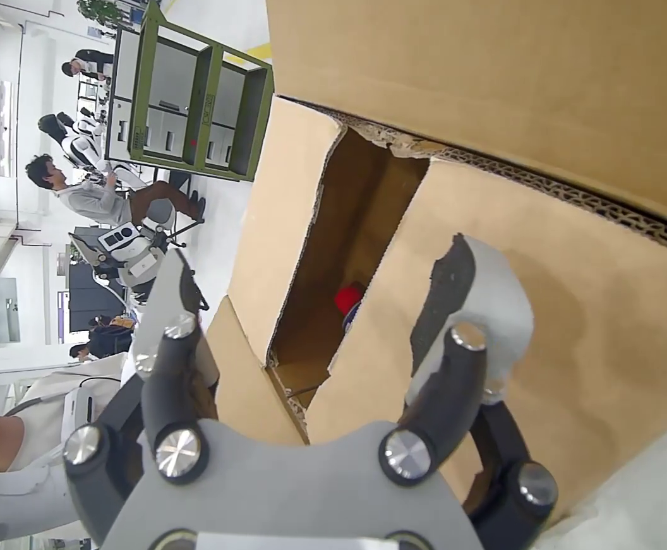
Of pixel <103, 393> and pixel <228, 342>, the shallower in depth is pixel <228, 342>.
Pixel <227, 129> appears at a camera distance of 5.7 feet.
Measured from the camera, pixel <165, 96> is 5.0 feet away.
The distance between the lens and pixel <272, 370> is 1.0 feet.
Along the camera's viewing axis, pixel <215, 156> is 5.9 feet out.
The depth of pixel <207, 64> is 4.5 feet.
